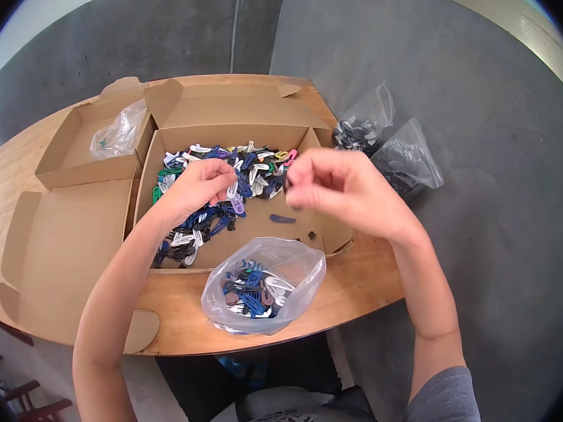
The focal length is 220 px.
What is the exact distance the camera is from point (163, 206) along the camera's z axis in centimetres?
22.8

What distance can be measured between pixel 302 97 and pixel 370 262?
54.7 cm

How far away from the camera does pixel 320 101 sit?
658 mm

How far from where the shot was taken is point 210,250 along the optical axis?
0.340m

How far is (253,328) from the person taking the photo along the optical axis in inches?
7.35

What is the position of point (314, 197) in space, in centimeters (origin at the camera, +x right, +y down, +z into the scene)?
(2.7, -1.1, 18.2)

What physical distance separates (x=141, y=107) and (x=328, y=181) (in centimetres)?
43.9

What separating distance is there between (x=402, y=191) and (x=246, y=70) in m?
1.209

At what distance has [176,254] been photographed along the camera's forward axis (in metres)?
0.321

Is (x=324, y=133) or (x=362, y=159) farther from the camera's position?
(x=324, y=133)

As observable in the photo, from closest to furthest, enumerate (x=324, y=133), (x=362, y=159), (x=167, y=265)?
(x=362, y=159), (x=167, y=265), (x=324, y=133)

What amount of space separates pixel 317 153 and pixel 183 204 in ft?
0.542

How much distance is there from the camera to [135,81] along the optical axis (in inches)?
16.83

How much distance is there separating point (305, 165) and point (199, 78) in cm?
68.6

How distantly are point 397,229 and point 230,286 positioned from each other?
0.200 meters

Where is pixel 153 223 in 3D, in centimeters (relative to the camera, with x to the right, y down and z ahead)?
(-14.9, 1.4, 22.1)

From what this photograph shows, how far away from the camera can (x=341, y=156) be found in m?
0.170

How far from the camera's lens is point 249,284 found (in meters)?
0.259

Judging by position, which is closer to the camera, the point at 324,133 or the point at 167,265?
the point at 167,265

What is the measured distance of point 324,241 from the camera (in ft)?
1.289

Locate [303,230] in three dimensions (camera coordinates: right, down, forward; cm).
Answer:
(4.1, 3.5, 39.3)

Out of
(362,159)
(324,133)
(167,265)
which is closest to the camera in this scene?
(362,159)

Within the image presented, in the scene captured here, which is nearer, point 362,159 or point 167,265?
point 362,159
